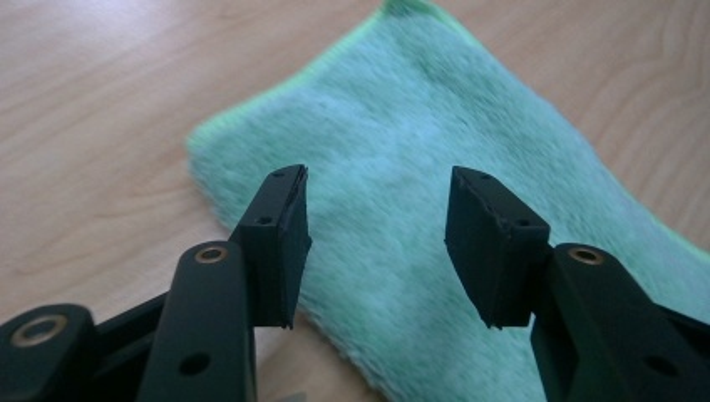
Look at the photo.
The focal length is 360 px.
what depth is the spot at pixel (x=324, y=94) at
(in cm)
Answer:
15.1 cm
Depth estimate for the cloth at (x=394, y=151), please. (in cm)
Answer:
13.7 cm
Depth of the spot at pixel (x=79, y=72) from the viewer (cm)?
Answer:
14.4 cm
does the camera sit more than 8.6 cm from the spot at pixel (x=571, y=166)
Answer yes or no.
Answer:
yes
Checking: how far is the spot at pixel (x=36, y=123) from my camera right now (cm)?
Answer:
13.3 cm
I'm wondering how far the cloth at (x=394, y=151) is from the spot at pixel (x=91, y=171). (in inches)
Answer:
4.3 in
